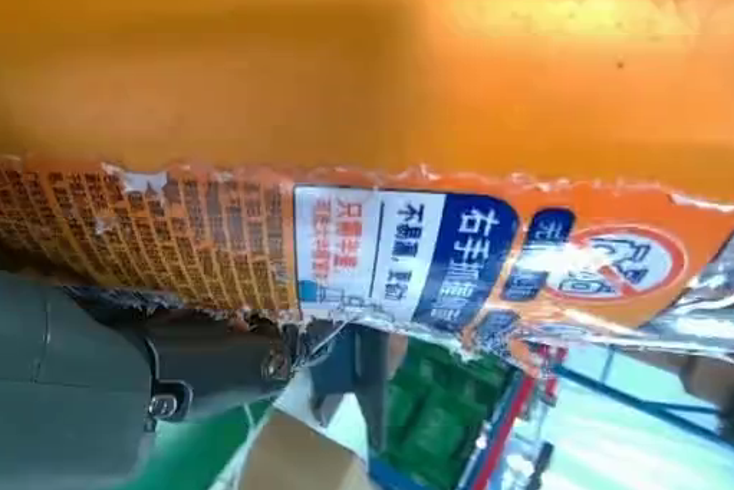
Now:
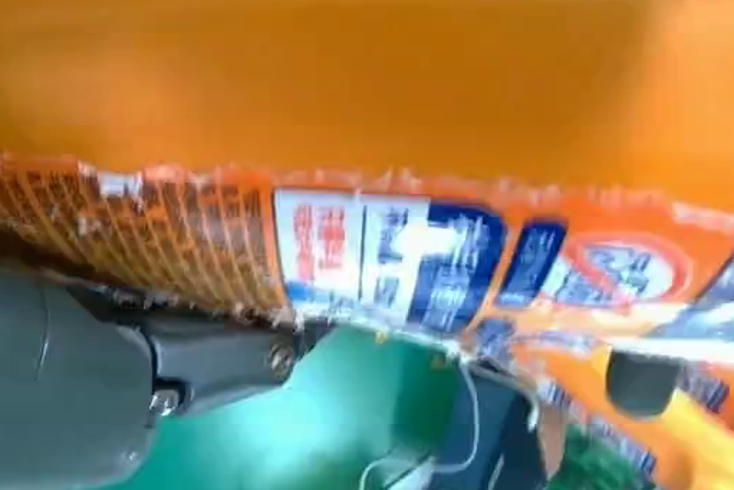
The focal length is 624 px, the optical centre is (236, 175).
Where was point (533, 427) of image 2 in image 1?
hidden
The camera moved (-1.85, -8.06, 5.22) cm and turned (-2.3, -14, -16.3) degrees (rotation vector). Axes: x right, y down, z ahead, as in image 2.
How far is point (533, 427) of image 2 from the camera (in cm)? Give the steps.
In image 1: hidden, so can't triangulate
Depth ≈ 64.5 cm
